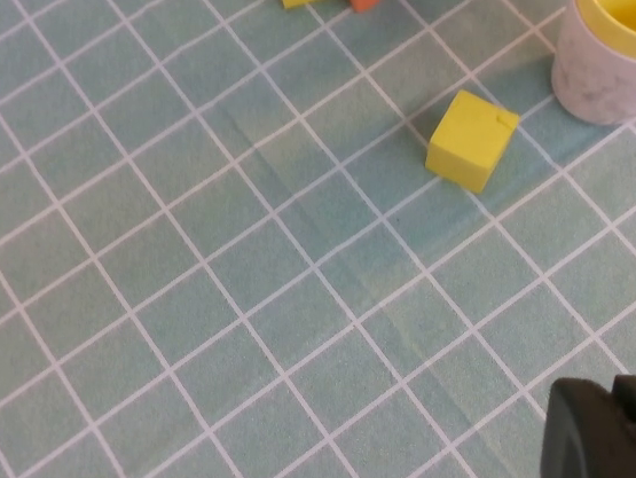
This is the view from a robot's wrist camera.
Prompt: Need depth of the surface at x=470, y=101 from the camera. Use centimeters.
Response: Looks like 36.4cm.

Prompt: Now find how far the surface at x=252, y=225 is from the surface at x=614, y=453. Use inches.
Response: Close to 12.4in.

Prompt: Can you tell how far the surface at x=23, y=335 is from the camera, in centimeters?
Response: The surface at x=23, y=335 sits about 38.2cm away.

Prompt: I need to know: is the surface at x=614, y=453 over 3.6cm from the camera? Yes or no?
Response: Yes

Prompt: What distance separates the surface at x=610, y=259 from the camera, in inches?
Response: Its depth is about 14.5in.

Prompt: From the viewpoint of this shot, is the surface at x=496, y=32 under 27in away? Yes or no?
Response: Yes

